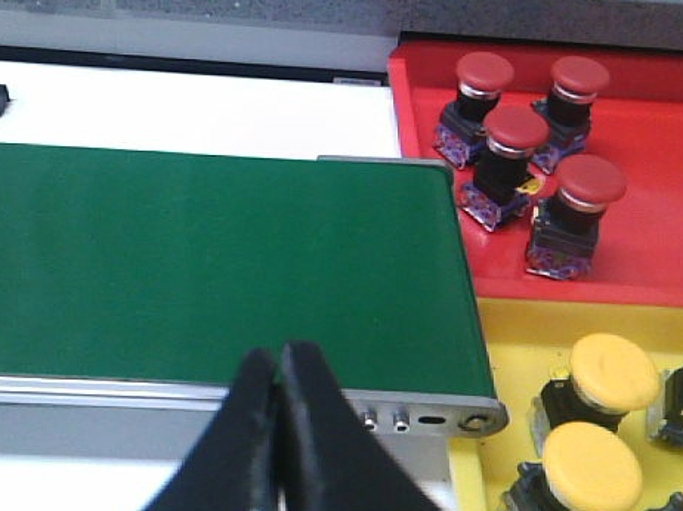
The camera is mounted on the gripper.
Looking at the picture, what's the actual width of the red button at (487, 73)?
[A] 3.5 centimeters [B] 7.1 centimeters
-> [A] 3.5 centimeters
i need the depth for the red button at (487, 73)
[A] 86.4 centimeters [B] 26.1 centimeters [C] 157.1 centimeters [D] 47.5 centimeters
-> [D] 47.5 centimeters
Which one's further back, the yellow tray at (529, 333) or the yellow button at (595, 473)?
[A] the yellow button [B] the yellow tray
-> [B] the yellow tray
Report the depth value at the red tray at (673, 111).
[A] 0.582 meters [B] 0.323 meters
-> [A] 0.582 meters
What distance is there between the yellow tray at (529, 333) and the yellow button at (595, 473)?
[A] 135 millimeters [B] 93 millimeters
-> [A] 135 millimeters
